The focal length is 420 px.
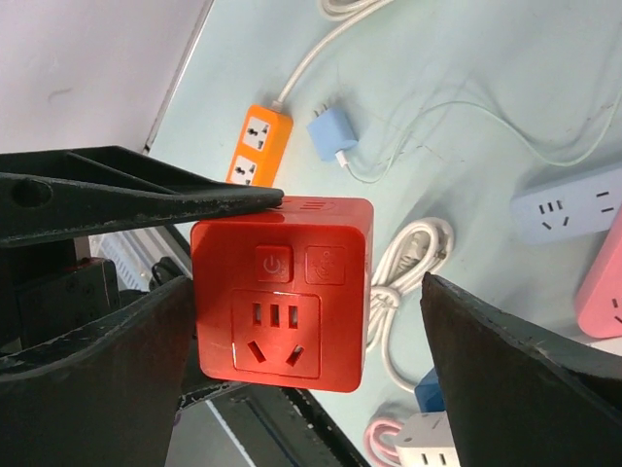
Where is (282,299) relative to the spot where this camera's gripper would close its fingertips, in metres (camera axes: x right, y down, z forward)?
(-0.008, 0.004, -0.014)

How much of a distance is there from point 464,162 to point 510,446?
1.140 feet

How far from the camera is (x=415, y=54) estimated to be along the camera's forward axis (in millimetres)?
418

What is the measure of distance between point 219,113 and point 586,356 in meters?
0.563

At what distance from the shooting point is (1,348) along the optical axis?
13.4 centimetres

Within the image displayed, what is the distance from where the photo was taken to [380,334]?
442mm

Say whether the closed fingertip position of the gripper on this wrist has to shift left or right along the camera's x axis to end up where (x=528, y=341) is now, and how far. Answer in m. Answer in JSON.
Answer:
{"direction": "right", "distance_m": 0.046}

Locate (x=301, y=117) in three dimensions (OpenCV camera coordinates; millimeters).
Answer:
(-11, -138, 499)

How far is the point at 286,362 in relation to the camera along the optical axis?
14.1 cm

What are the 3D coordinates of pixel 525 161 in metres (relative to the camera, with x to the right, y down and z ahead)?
(0.189, -0.064, 0.367)

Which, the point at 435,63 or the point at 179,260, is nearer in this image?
the point at 435,63

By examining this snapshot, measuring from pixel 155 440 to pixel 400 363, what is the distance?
1.209 feet

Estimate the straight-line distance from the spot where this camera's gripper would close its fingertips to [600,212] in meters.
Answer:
0.276

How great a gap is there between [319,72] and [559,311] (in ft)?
1.142

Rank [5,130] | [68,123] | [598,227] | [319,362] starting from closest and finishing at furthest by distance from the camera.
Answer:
[319,362]
[598,227]
[5,130]
[68,123]

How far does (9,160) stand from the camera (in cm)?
13.1

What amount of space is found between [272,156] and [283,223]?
0.386 m

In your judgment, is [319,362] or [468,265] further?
[468,265]

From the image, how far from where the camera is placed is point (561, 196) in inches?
12.75

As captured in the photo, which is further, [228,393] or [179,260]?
[179,260]

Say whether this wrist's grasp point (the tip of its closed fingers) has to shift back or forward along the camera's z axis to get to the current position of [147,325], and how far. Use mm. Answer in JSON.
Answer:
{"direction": "back", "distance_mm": 46}

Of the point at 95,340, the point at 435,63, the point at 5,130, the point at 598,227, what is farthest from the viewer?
the point at 5,130

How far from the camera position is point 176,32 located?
647 mm

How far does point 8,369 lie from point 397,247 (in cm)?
35.3

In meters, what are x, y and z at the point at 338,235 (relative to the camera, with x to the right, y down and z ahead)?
(0.009, 0.001, 0.129)

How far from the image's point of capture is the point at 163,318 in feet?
0.376

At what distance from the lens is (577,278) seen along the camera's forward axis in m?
0.349
